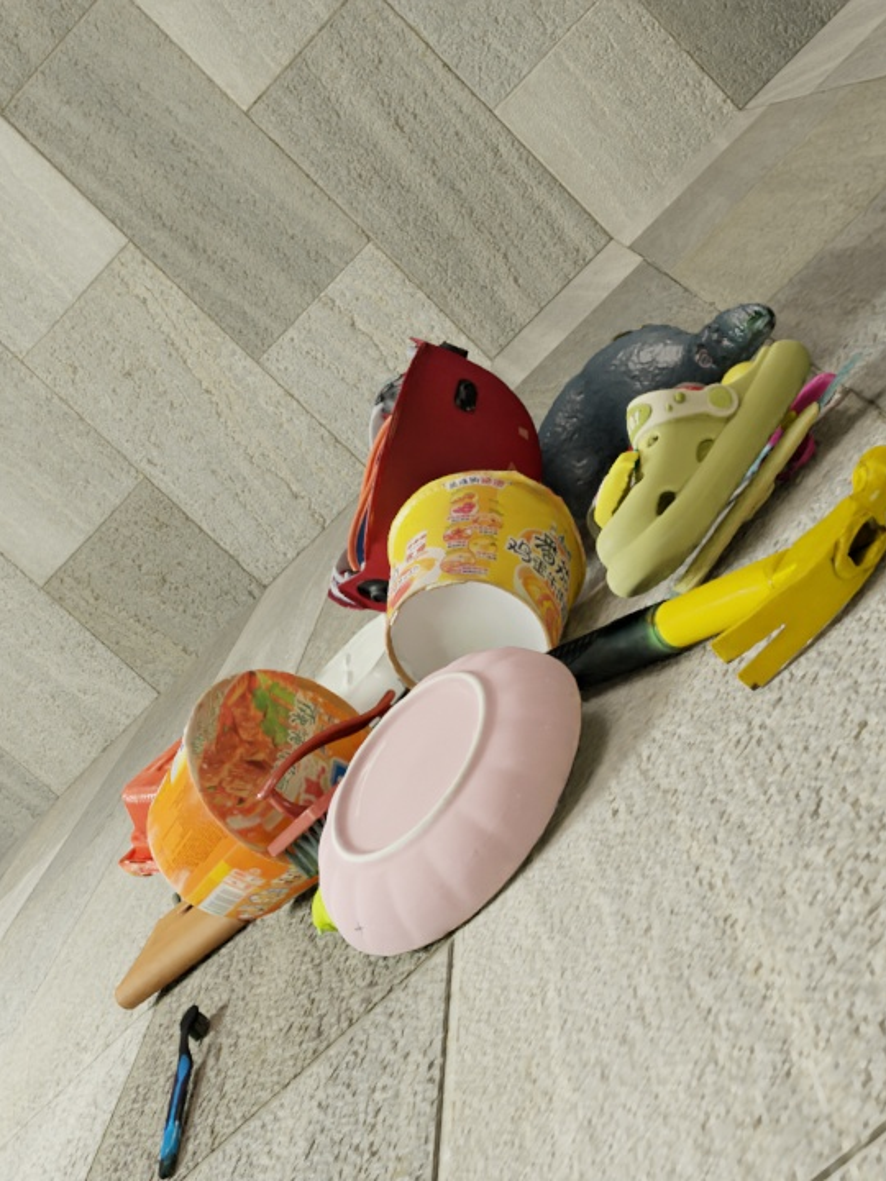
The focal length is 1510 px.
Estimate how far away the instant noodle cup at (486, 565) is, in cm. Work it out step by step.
Edge pixels: (546, 487), (407, 686)
Real size ≈ 16.0 cm
Size in the image = √((546 - 407)² + (686 - 487)²) = 243 px
Distance from the camera = focal length · real size / size in the image = 1510 · 16.0 / 243 = 99.4 cm
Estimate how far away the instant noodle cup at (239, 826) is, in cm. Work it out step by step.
Edge pixels: (294, 673), (209, 913)
Real size ≈ 17.3 cm
Size in the image = √((294 - 209)² + (913 - 673)²) = 255 px
Distance from the camera = focal length · real size / size in the image = 1510 · 17.3 / 255 = 102.4 cm
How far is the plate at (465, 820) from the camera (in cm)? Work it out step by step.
Edge pixels: (546, 653), (347, 942)
Real size ≈ 19.2 cm
Size in the image = √((546 - 347)² + (942 - 653)²) = 351 px
Distance from the camera = focal length · real size / size in the image = 1510 · 19.2 / 351 = 82.6 cm
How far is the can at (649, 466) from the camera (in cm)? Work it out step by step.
Edge pixels: (682, 383), (623, 544)
Real size ≈ 11.7 cm
Size in the image = √((682 - 623)² + (544 - 383)²) = 171 px
Distance from the camera = focal length · real size / size in the image = 1510 · 11.7 / 171 = 103.3 cm
